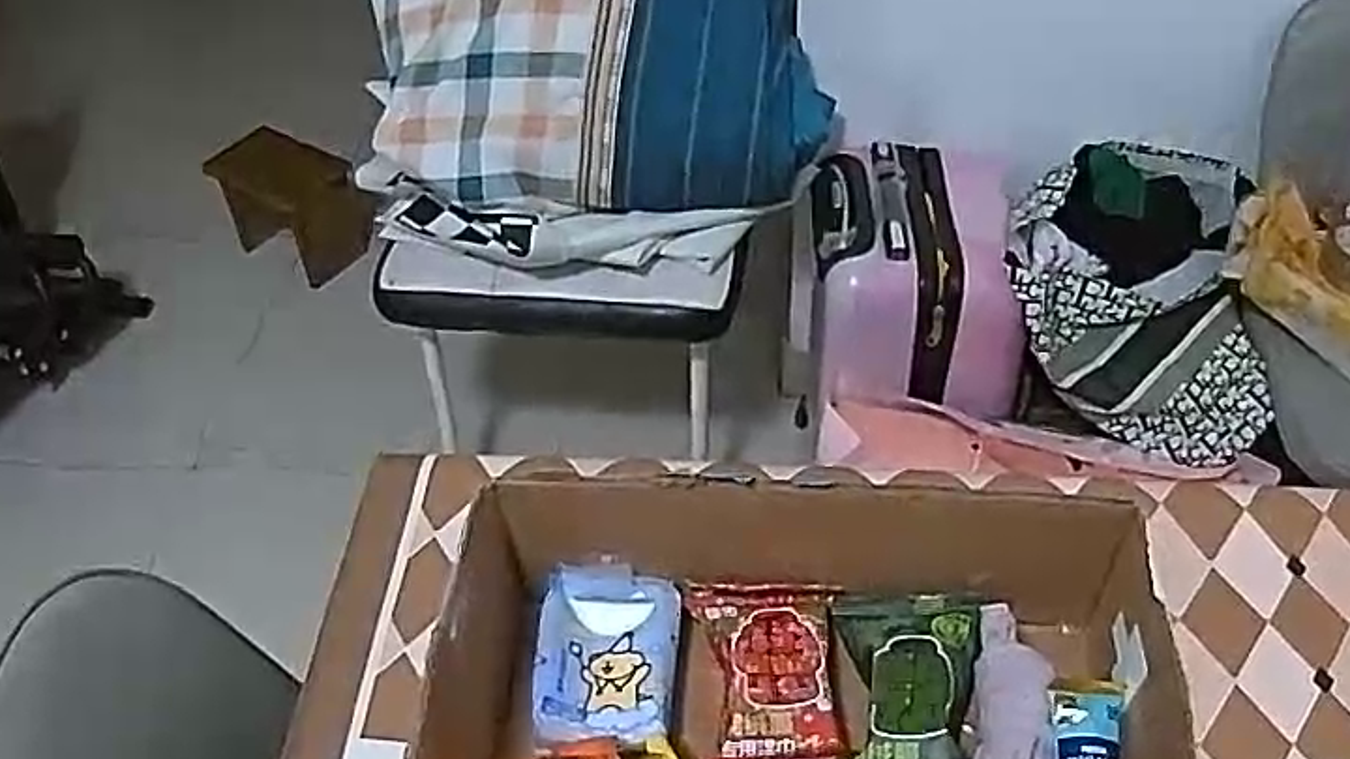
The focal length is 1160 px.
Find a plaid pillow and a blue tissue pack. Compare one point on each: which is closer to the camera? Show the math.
Plaid pillow: pixel (580, 10), depth ≈ 116.5 cm
Blue tissue pack: pixel (602, 660), depth ≈ 59.1 cm
Comparison: 59.1 < 116.5
Answer: blue tissue pack
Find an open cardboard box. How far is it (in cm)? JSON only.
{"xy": [437, 694], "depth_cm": 50.8}
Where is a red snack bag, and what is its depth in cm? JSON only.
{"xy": [775, 684], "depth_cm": 57.4}
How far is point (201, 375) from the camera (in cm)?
181.7
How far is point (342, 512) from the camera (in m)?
1.630
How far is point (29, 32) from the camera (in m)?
2.775
